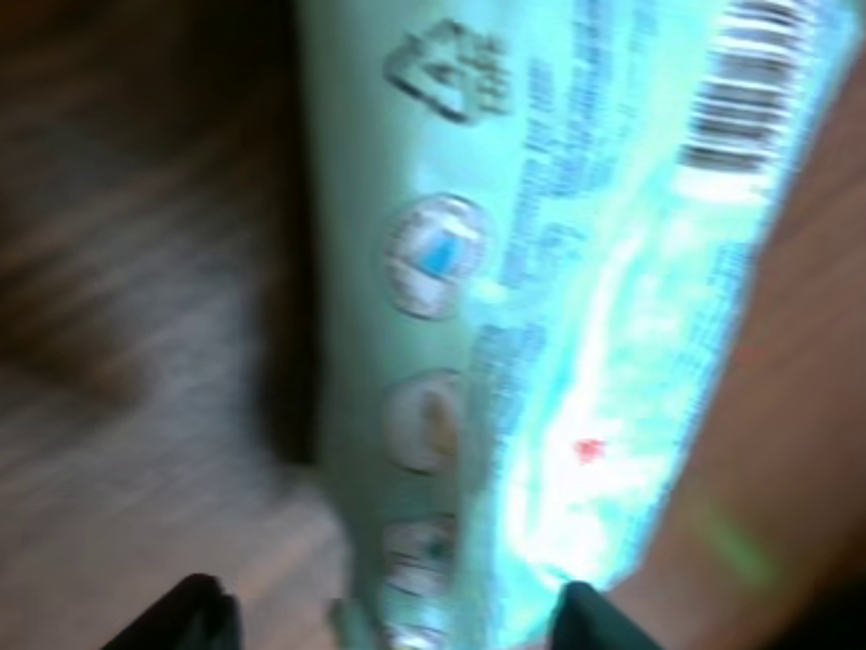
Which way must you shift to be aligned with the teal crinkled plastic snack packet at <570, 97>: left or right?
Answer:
Relative to my fingers, the teal crinkled plastic snack packet at <570, 97> is on my right.
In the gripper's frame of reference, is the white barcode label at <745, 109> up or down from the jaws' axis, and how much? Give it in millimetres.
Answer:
The up/down move of the end effector in its own frame that lines it up with the white barcode label at <745, 109> is 61 millimetres up.
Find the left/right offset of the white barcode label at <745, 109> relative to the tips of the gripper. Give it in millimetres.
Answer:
Relative to the jaws, the side-to-side position of the white barcode label at <745, 109> is 44 millimetres right.
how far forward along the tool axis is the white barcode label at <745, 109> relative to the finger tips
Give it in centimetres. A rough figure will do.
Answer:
In the gripper's forward direction, the gap from the tips to the white barcode label at <745, 109> measures 2 centimetres.
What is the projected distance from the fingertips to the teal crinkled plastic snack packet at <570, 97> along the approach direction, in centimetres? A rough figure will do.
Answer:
Moving straight along its axis, the tool tip reaches the level of the teal crinkled plastic snack packet at <570, 97> after 1 centimetre.
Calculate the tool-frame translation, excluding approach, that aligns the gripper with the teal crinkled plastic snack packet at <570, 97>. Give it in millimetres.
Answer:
The sideways and vertical offset from the gripper's axis to the teal crinkled plastic snack packet at <570, 97> is 20 millimetres right and 63 millimetres up.
